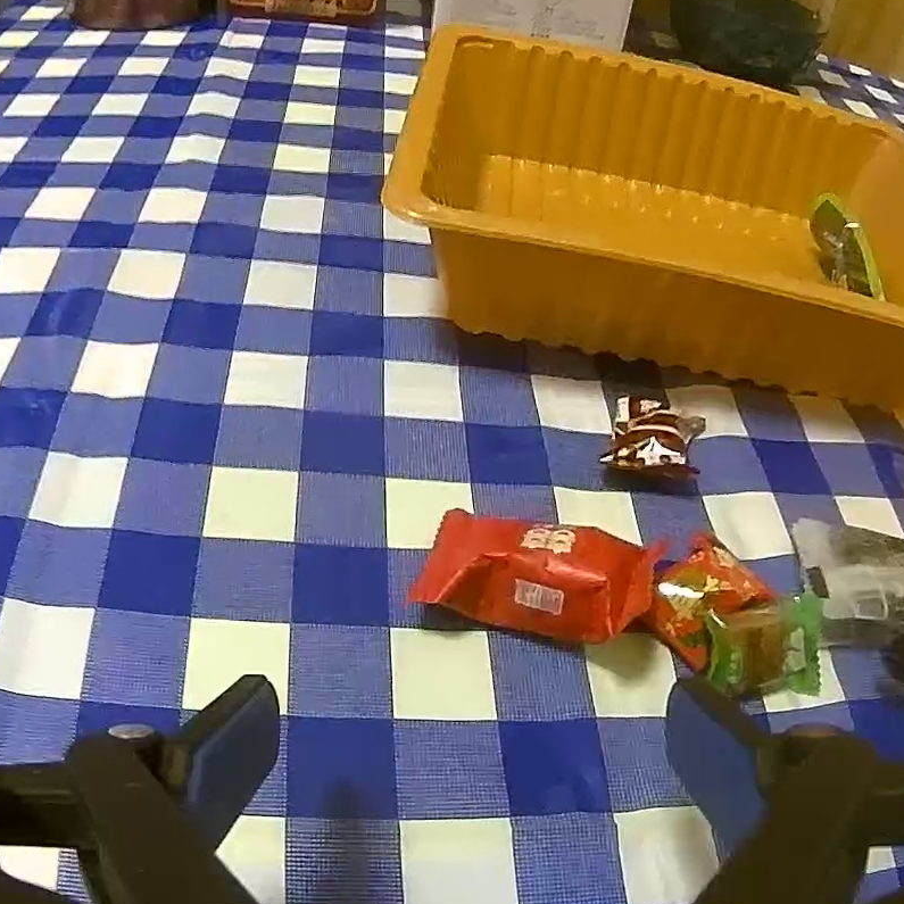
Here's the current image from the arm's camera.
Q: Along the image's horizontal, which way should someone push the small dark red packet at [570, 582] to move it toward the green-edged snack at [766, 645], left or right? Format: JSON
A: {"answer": "right"}
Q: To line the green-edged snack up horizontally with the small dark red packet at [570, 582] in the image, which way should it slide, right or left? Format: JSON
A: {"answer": "left"}
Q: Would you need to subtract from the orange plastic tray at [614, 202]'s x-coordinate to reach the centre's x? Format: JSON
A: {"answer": "yes"}
